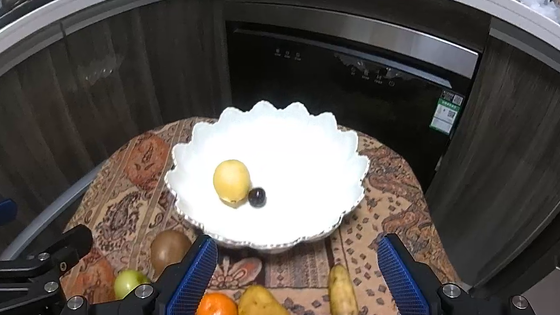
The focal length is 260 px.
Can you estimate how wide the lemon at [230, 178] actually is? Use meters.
My estimate is 0.053 meters.
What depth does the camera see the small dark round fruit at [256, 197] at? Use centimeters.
The camera is 36.1 centimeters from the small dark round fruit at [256, 197].
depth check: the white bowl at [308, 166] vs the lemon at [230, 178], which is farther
The white bowl is further away.
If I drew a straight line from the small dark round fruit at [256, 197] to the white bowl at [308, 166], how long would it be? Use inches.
Looks like 4.3 inches.
